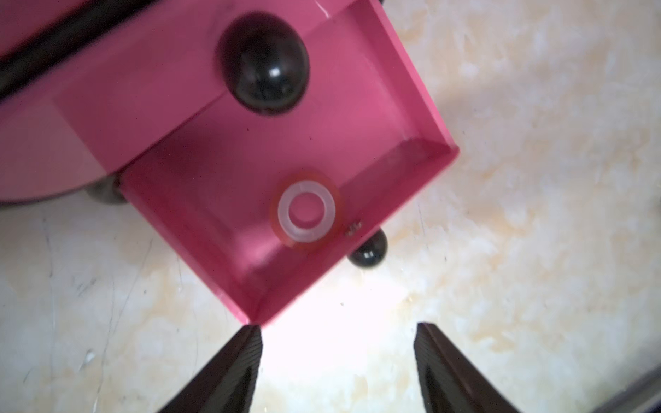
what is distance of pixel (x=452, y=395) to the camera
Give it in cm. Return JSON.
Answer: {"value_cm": 6.7}
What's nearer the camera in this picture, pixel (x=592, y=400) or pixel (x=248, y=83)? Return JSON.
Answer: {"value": "pixel (x=248, y=83)"}
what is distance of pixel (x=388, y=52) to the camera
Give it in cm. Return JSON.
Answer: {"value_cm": 15.4}
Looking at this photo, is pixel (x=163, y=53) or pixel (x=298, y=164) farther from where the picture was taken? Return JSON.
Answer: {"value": "pixel (x=298, y=164)"}
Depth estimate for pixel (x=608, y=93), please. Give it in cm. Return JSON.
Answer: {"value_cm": 21.6}
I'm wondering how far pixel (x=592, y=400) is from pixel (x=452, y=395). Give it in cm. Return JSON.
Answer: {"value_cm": 30.5}
